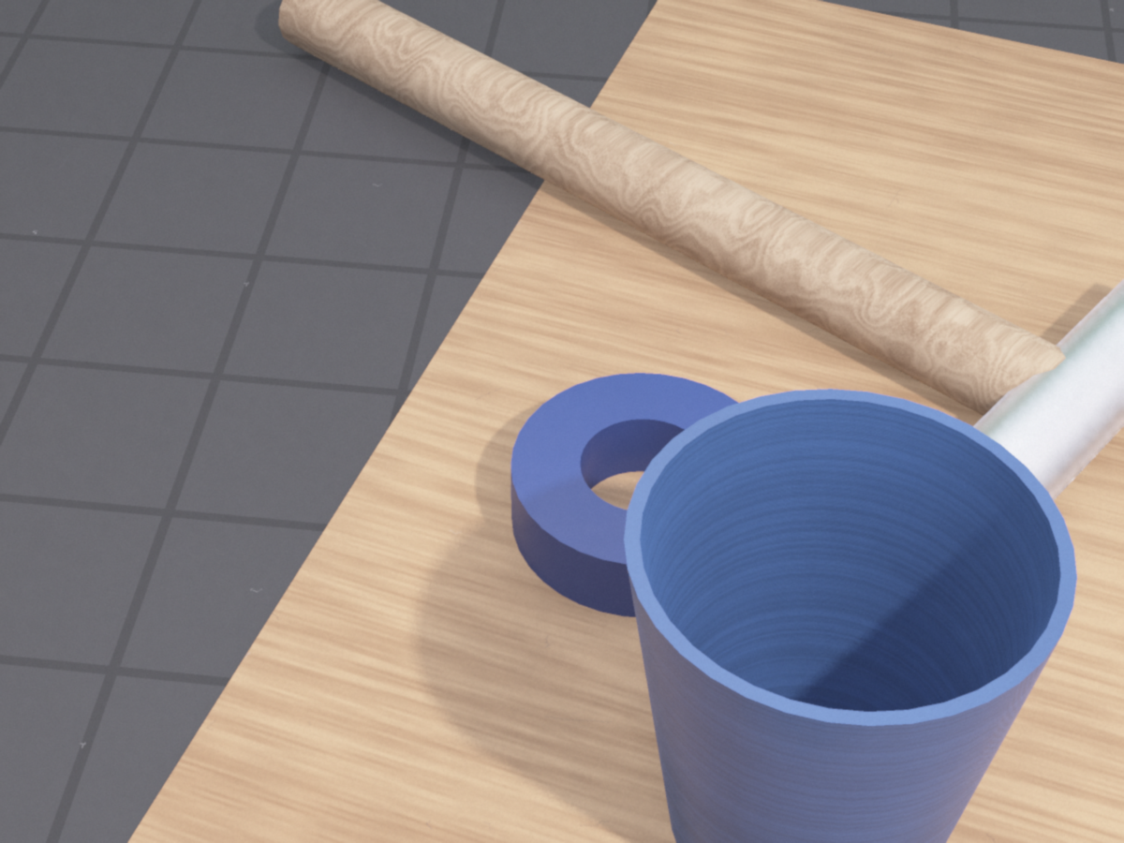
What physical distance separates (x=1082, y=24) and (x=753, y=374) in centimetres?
21.1

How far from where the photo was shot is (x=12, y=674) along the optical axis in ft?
1.515

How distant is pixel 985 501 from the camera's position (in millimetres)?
397

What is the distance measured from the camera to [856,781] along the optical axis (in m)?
0.360

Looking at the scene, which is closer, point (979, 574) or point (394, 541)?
point (979, 574)

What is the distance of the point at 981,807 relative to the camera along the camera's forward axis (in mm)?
437

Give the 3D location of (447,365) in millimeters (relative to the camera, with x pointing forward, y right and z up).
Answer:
(538, -31, 15)

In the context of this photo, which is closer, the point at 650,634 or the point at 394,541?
the point at 650,634

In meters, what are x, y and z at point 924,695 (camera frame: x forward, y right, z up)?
(0.431, 0.079, -0.060)

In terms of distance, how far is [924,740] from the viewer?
0.351 m

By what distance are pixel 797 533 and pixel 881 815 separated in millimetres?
72

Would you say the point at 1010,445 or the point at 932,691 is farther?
the point at 1010,445

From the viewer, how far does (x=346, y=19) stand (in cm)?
61.6

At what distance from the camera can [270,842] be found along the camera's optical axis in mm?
429

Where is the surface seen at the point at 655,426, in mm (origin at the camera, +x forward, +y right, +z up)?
(498, 23, -1)

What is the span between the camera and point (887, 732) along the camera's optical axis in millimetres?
346

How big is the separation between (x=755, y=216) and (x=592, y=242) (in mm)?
54

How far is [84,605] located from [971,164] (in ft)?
0.980

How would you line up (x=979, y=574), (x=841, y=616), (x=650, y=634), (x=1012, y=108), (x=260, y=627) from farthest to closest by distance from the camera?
1. (x=1012, y=108)
2. (x=260, y=627)
3. (x=841, y=616)
4. (x=979, y=574)
5. (x=650, y=634)

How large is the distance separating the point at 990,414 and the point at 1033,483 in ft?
0.366

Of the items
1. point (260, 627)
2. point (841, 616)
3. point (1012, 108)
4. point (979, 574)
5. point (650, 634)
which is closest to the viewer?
point (650, 634)

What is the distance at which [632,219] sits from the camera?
22.33 inches

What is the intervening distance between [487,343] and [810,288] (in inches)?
3.52
